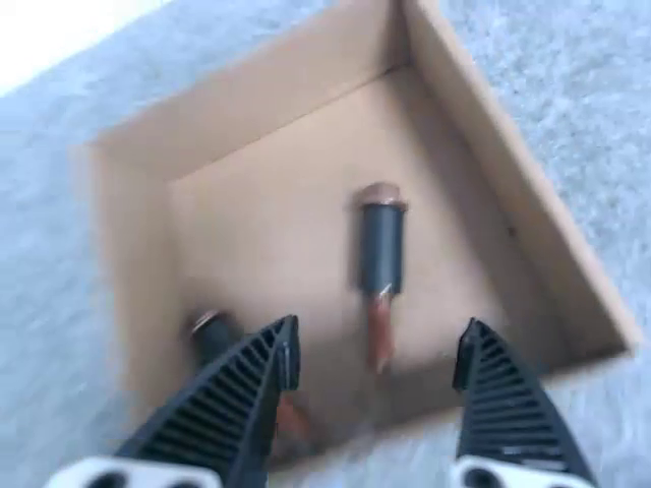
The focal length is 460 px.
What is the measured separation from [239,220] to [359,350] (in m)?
0.090

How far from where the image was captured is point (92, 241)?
0.852 feet

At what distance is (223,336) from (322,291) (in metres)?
0.047

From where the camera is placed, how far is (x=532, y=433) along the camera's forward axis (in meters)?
0.083

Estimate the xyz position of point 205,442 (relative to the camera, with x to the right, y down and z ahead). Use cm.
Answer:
(-2.5, 3.7, 8.6)

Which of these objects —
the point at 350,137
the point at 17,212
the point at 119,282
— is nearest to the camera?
the point at 119,282

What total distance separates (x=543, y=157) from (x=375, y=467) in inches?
5.62

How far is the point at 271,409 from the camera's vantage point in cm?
10.6

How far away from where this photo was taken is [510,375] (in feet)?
0.324

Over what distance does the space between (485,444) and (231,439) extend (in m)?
0.046

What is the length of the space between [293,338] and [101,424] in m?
0.158

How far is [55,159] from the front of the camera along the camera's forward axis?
291 mm

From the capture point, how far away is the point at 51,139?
29.8cm

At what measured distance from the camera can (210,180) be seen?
243 millimetres

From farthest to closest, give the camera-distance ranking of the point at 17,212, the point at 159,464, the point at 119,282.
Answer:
the point at 17,212
the point at 119,282
the point at 159,464

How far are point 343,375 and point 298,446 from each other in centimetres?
3.2

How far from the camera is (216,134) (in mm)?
226

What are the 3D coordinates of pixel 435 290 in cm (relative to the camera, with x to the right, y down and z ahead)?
(4.0, 1.9, 19.0)

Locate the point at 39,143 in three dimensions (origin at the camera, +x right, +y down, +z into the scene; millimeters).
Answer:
(-196, -66, 301)

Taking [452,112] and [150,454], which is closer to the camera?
[150,454]

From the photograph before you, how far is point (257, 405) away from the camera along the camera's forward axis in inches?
3.73

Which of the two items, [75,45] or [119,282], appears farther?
[75,45]
